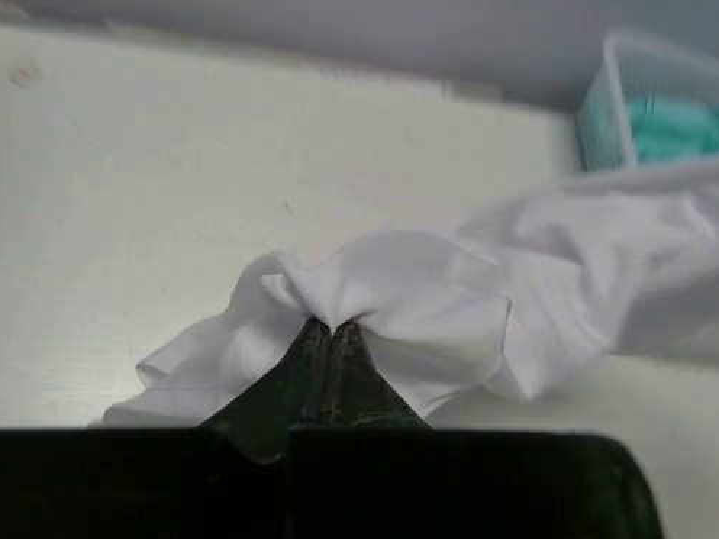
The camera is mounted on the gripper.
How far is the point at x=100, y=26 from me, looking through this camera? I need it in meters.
Estimated at 0.566m.
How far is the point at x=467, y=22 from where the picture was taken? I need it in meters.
Depth: 0.622m.
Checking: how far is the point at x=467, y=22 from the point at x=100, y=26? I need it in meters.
Straight line: 0.383m.
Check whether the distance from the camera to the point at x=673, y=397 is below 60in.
yes
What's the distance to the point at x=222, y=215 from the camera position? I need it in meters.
It's 0.519m away.
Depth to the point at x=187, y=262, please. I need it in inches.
I'd estimate 19.3in.
